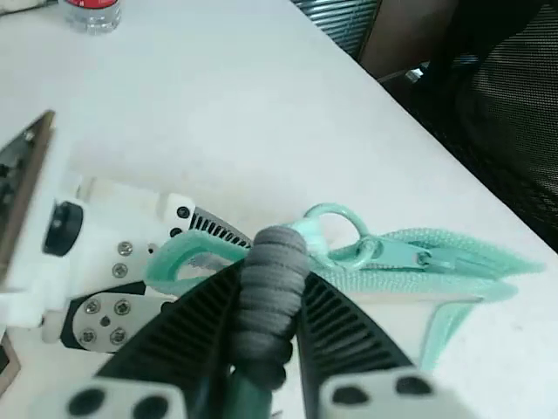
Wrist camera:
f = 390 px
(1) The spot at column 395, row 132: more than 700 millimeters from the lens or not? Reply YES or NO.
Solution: NO.
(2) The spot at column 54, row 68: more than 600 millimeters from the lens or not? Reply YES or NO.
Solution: NO.
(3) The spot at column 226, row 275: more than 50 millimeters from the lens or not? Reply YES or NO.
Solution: YES.
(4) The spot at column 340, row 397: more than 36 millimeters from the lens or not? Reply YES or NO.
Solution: YES.
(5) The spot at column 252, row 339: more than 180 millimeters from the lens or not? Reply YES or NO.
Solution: NO.
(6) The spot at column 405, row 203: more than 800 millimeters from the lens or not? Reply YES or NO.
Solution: NO.
